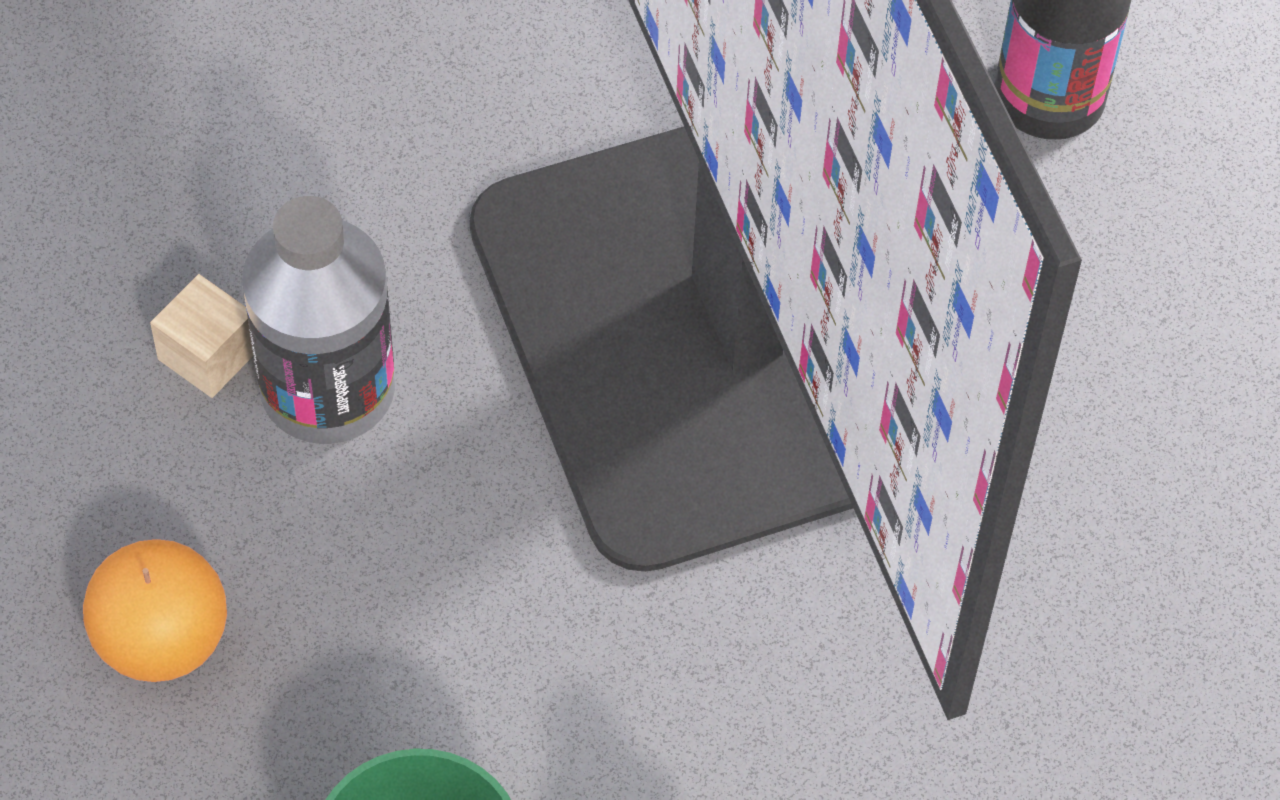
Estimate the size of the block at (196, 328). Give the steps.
True size ≈ 4.5 cm
Edges: (170, 303), (239, 369)
Apparent size = √((239 − 170)² + (369 − 303)²) = 95 px
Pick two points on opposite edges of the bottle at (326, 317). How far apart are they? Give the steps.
True size ≈ 6.2 cm
Edges: (249, 329), (388, 309)
Apparent size = √((388 − 249)² + (329 − 309)²) = 140 px
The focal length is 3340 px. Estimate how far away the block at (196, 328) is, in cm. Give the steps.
Depth = focal length × true size / apparent size = 3340 × 4.5 / 95 = 158.2 cm
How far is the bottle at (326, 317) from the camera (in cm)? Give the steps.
Depth = focal length × true size / apparent size = 3340 × 6.2 / 140 = 147.9 cm
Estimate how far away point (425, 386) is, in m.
1.561
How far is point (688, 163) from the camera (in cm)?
161.3
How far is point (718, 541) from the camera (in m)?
1.514
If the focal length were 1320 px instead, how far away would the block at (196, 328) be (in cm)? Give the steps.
Depth = focal length × true size / apparent size = 1320 × 4.5 / 95 = 62.5 cm
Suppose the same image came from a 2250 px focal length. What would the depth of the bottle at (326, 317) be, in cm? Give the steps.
Depth = focal length × true size / apparent size = 2250 × 6.2 / 140 = 99.6 cm
